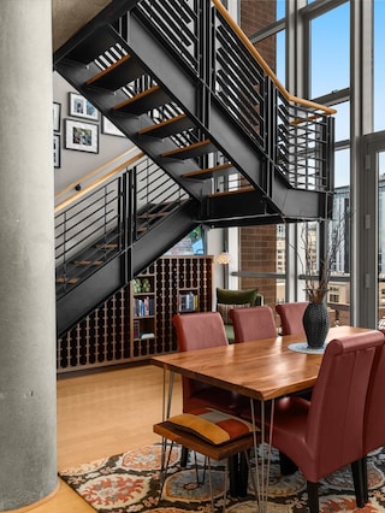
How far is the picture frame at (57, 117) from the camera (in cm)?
603.9
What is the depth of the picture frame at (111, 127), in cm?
648.0
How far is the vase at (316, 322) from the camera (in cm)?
351.8
